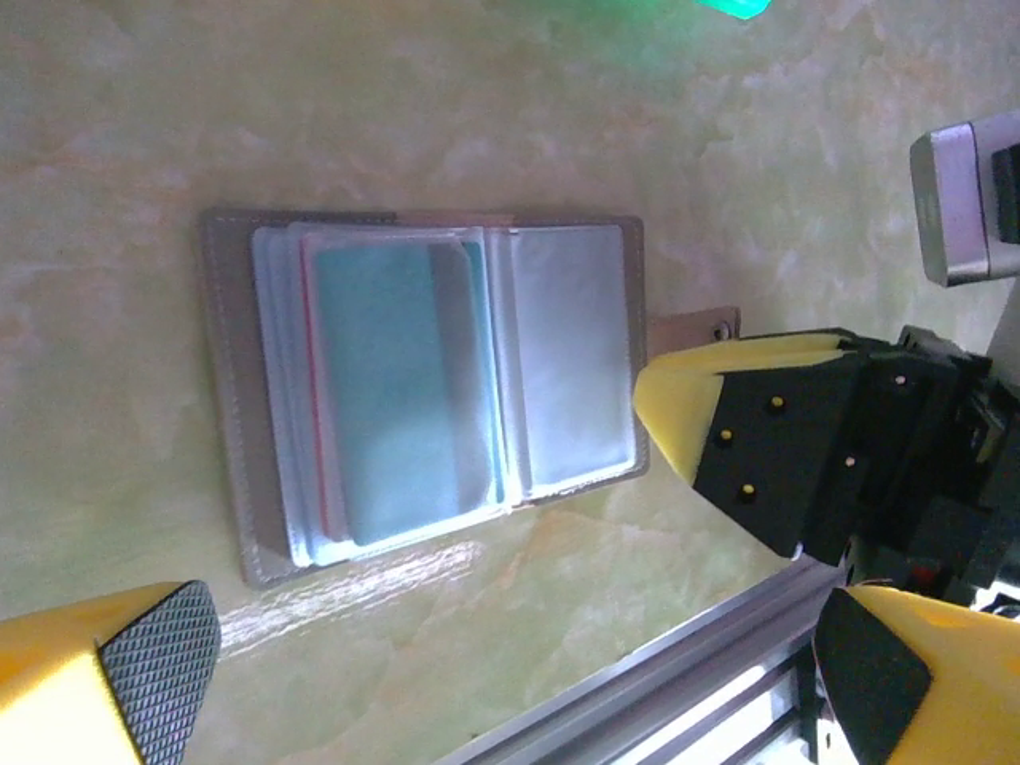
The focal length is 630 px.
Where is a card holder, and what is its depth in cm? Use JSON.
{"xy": [498, 325], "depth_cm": 20.6}
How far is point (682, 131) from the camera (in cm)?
26.9
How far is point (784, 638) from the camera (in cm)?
32.9
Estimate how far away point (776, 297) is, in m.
0.313
